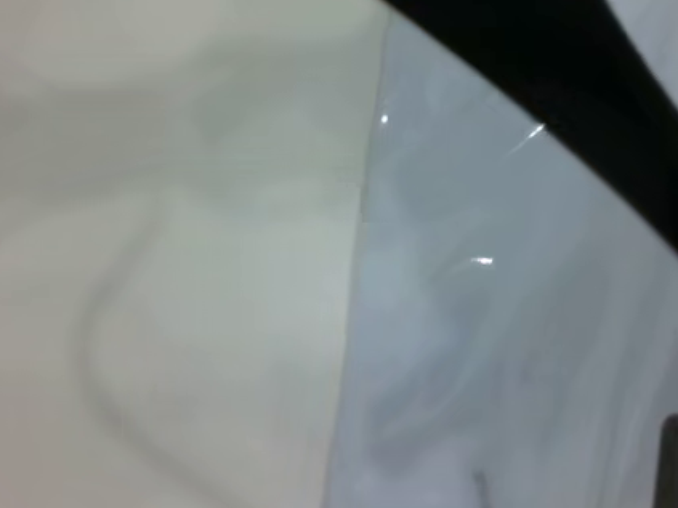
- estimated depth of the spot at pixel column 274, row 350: 11.6 inches
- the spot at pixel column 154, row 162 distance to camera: 13.4 inches
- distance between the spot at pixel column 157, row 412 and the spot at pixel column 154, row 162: 3.6 inches
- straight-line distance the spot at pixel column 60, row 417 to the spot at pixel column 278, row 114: 4.8 inches
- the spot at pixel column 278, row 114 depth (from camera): 13.1 inches
